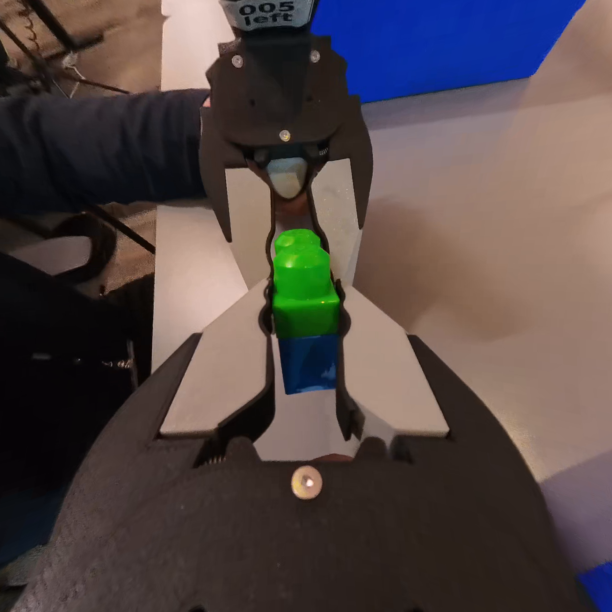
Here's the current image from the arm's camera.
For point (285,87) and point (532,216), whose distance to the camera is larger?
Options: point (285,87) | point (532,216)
point (532,216)
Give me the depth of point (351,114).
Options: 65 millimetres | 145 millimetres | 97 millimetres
145 millimetres
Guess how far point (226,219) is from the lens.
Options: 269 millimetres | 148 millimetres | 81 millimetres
148 millimetres
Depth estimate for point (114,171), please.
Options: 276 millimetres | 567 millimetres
276 millimetres
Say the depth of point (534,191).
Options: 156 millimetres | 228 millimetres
228 millimetres
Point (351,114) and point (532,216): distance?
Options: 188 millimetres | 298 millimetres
188 millimetres
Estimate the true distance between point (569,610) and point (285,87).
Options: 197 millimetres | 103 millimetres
197 millimetres
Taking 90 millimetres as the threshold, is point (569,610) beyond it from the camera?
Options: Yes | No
No
